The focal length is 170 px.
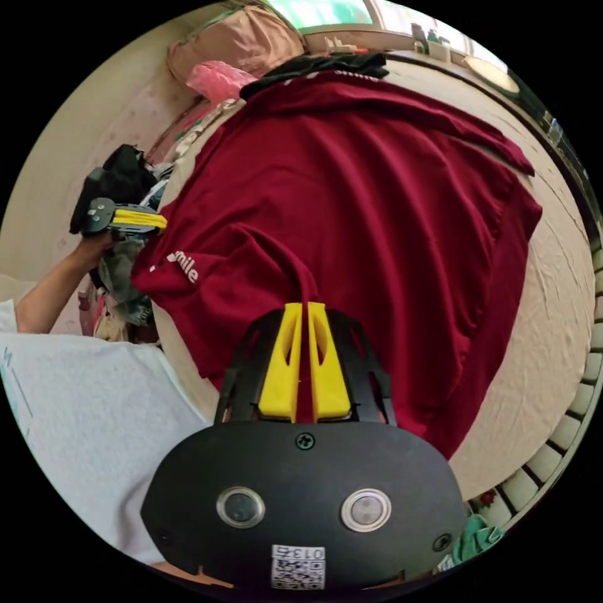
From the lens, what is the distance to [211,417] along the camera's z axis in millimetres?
204

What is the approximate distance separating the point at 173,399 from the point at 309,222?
30.1cm

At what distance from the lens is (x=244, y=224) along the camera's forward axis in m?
0.197

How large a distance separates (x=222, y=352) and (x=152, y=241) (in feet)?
0.941

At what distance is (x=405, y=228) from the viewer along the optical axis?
140 millimetres

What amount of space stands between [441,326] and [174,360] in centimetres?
35.7

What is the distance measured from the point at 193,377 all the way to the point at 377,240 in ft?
0.957

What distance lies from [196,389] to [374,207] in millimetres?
327

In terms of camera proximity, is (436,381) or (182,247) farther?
(182,247)

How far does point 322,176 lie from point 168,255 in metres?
0.275

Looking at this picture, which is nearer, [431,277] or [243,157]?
[431,277]

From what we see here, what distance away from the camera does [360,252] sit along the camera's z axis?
0.510 feet

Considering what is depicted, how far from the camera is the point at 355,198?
155 millimetres

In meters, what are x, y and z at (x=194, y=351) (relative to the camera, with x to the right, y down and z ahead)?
(-0.145, 0.063, 0.207)

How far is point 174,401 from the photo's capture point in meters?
0.192

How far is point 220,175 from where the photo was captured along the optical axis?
0.230 m

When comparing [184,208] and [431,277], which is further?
[184,208]

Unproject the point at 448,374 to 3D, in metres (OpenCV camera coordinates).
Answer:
(0.132, 0.061, 0.115)

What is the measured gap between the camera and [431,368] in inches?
5.01

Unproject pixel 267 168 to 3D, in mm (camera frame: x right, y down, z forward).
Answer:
(-48, -192, 200)

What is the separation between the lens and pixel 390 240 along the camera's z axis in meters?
0.148
